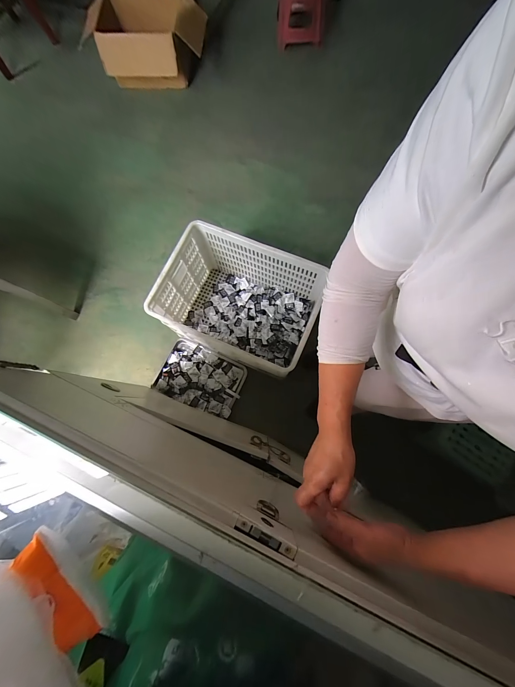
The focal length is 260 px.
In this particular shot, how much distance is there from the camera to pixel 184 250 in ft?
3.426

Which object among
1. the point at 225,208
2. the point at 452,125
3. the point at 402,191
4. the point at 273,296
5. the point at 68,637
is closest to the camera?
the point at 452,125

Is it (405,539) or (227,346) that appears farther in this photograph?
(227,346)

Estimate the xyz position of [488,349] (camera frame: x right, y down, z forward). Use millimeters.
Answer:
(184, 5, 205)

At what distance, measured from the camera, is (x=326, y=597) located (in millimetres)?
273

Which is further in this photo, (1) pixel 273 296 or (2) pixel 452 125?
(1) pixel 273 296

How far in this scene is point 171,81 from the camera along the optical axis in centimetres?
156.5

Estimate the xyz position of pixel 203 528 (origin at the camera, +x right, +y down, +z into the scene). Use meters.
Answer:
(-0.061, 0.209, 0.291)

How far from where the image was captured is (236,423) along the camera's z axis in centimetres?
114.5

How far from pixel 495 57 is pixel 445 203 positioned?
7.0 cm

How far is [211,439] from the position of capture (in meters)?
0.675

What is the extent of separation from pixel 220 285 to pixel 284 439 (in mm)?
807

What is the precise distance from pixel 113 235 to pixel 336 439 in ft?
5.161

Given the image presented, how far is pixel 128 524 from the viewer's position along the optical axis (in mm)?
297

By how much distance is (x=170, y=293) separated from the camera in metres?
1.071

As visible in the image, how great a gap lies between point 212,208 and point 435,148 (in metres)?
1.369

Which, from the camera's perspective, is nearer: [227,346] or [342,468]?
[342,468]

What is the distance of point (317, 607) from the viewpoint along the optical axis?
27.2cm

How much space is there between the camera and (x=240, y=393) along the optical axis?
3.919 ft

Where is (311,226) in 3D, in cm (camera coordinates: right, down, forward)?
(30.1, -64.8, 142.5)

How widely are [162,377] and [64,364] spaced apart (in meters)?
0.506

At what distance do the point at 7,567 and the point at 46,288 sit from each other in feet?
4.881

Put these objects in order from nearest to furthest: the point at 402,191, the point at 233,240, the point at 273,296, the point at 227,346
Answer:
the point at 402,191 < the point at 227,346 < the point at 233,240 < the point at 273,296
